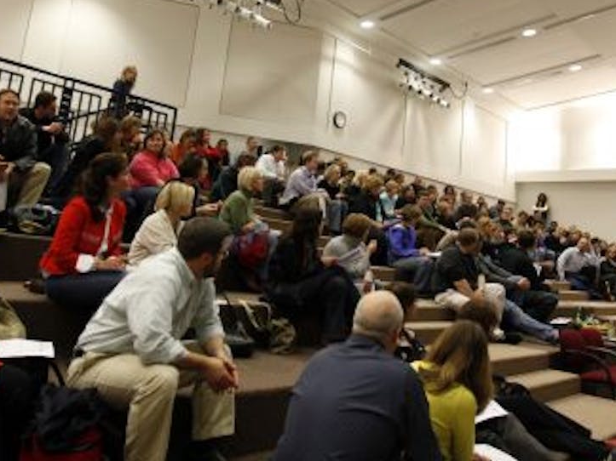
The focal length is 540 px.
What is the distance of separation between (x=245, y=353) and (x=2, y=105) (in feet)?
9.25

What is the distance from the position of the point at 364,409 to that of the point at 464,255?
406cm

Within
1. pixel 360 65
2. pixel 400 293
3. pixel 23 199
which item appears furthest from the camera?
pixel 360 65

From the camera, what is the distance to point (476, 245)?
220 inches

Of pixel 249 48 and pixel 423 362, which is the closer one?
pixel 423 362

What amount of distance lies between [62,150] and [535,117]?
47.9ft

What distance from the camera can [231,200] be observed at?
4.65m

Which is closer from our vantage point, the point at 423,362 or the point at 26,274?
the point at 423,362

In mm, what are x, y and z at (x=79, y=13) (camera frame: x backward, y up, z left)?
(-8924, 3852, 4040)

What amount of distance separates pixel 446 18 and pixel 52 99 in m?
7.65

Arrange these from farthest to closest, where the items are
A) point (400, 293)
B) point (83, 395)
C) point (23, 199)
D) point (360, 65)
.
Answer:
point (360, 65) > point (23, 199) > point (400, 293) > point (83, 395)

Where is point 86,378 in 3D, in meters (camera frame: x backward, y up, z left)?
(-2.20, -0.58, 0.90)

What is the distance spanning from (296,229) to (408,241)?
11.0 feet

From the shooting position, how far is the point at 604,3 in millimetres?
9085

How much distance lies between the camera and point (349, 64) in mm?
11173

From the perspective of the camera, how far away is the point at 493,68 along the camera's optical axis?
1247 cm

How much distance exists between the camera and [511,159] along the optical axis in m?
16.1

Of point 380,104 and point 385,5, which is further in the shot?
point 380,104

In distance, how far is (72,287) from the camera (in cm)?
289

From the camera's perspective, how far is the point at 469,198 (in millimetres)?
13101

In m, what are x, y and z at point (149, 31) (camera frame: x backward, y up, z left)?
(-9.35, 3.67, 2.91)

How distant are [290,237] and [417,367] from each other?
1732mm

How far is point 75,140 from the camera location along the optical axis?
790 centimetres
